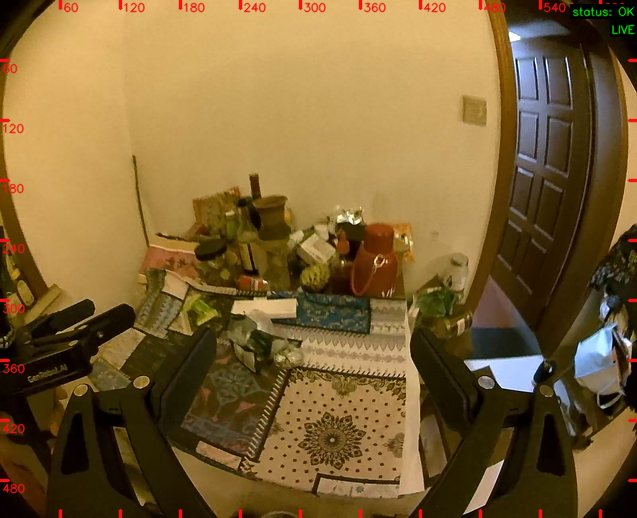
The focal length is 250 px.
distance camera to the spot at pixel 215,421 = 341 mm.
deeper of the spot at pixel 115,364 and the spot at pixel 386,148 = The spot at pixel 386,148.
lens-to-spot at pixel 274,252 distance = 601 mm.
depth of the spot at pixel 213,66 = 581 mm.
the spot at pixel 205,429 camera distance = 326 mm.
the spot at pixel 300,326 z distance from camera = 528 mm.
